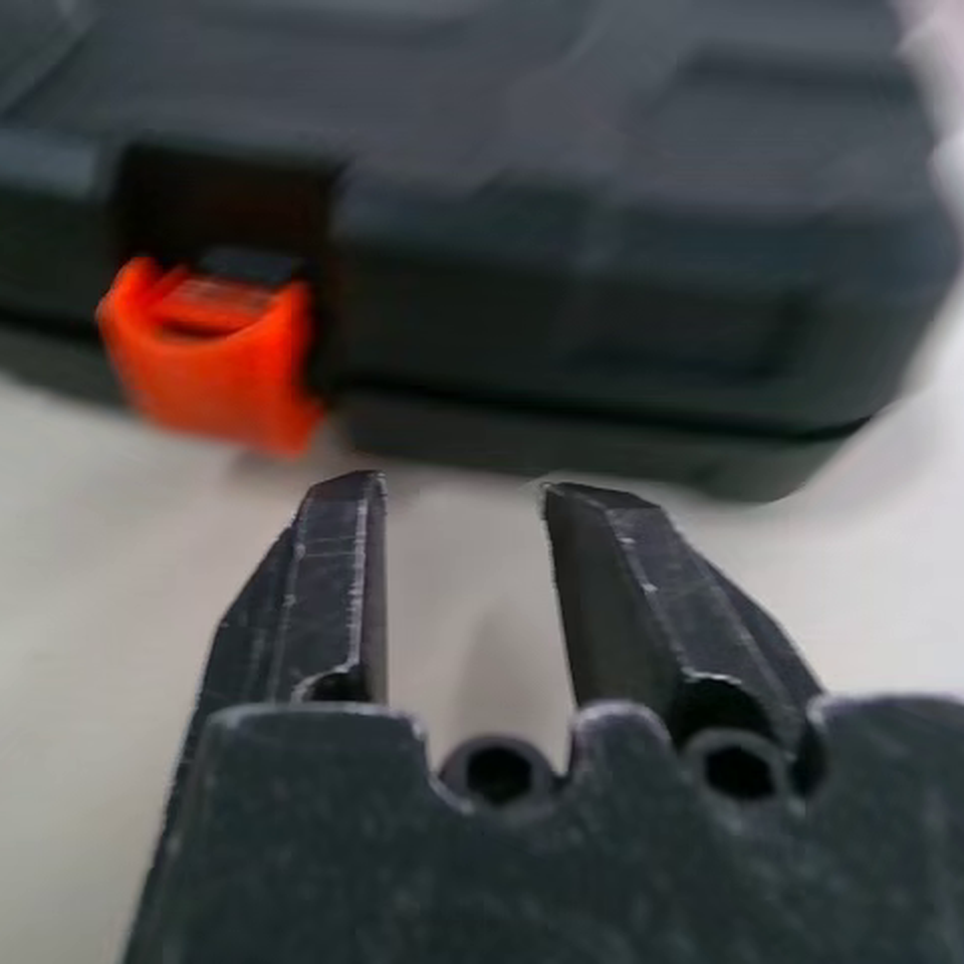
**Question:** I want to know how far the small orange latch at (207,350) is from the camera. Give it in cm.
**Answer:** Roughly 12.0 centimeters.

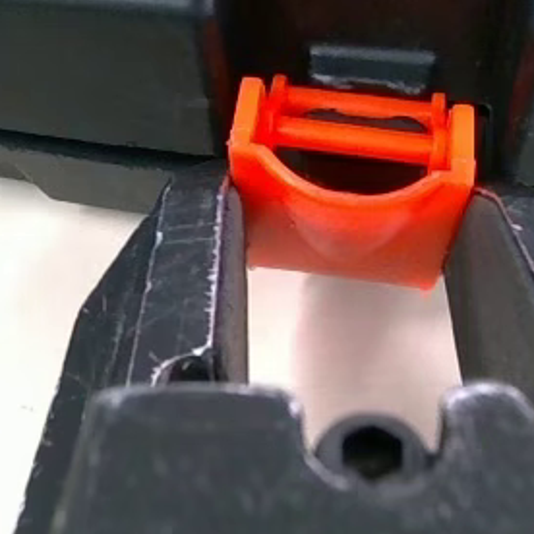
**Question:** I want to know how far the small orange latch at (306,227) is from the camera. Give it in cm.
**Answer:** Roughly 9.3 centimeters.

